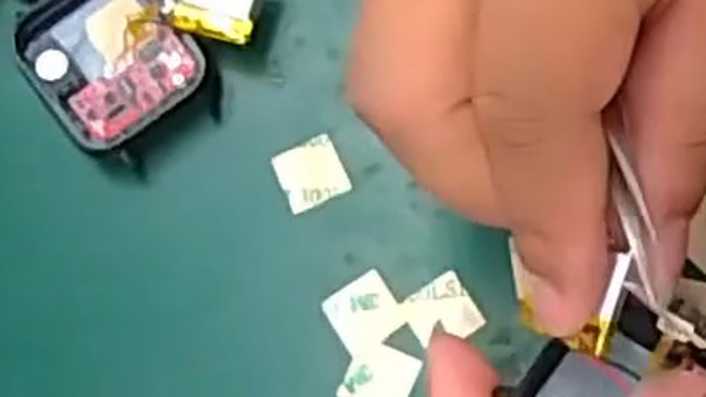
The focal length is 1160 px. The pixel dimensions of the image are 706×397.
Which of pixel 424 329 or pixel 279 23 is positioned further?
pixel 279 23

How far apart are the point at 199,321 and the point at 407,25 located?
11.0cm

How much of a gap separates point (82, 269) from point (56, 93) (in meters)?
0.043

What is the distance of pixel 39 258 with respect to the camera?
0.289m

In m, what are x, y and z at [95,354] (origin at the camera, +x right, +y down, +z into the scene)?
(-0.059, 0.036, 0.280)

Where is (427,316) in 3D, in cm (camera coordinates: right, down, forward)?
(1.8, 2.7, 26.9)

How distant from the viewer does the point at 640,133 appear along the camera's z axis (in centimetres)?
20.3

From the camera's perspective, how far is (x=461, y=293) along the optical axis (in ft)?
0.884

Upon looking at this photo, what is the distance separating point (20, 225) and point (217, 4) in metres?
0.072

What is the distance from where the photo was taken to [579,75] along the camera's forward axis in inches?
7.09

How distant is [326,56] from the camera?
29.0 cm

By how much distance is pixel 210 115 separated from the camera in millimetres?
292

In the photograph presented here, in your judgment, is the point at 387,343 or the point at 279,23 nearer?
the point at 387,343

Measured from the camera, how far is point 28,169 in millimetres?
296

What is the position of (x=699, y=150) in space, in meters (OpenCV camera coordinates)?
(0.063, -0.009, 0.203)

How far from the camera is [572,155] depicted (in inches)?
7.33

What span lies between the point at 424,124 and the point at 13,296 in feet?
0.430

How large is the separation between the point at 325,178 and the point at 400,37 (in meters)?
0.089

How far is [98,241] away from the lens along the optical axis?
0.288 metres

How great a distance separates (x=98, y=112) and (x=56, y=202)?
0.025m
